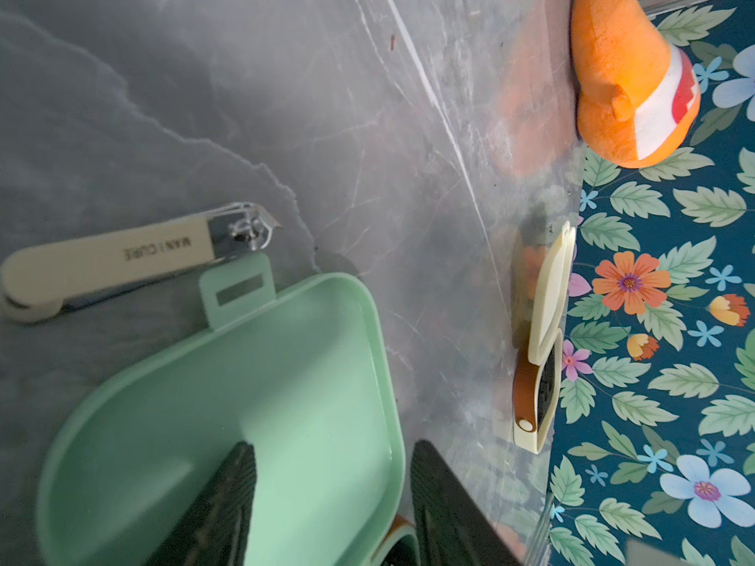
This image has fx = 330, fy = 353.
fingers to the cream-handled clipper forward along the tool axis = 0.005m
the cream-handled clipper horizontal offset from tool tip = left: 0.048m
